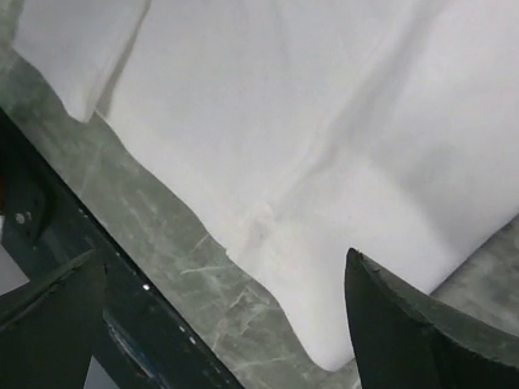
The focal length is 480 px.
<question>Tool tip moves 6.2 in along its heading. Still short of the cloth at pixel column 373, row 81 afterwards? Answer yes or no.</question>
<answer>No.</answer>
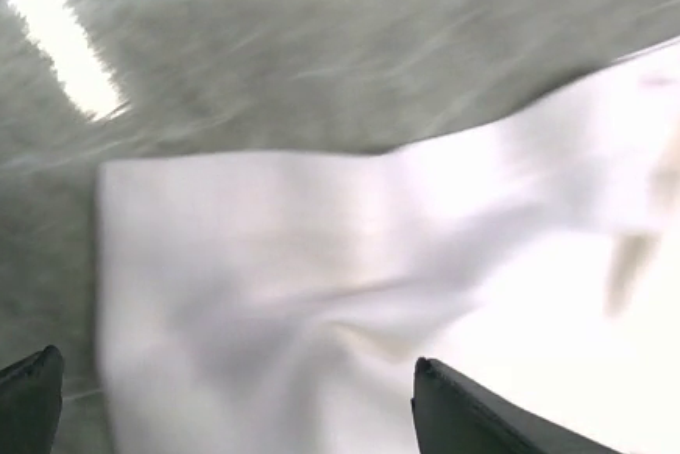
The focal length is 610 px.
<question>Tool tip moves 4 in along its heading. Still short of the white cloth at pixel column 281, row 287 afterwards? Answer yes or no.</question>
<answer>No.</answer>
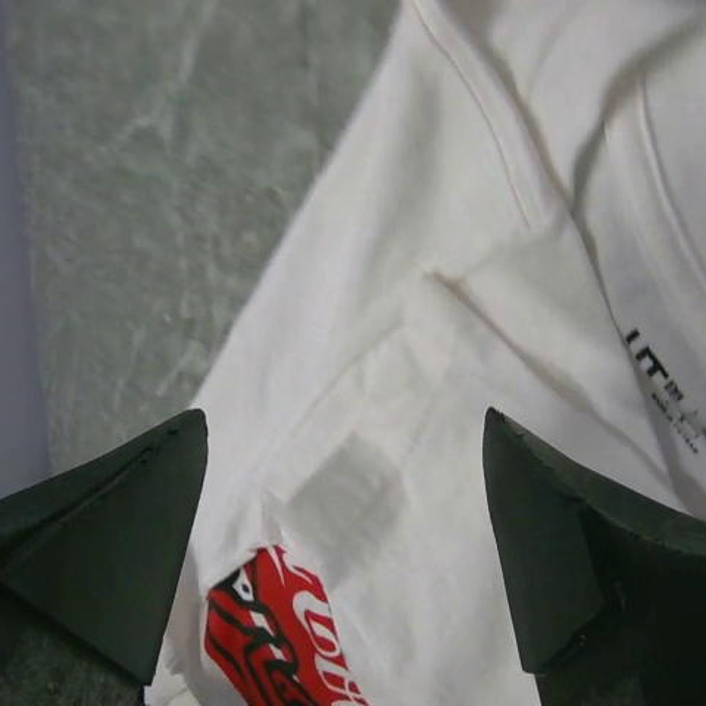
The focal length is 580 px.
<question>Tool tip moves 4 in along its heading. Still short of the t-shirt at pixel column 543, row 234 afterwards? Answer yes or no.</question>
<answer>No.</answer>
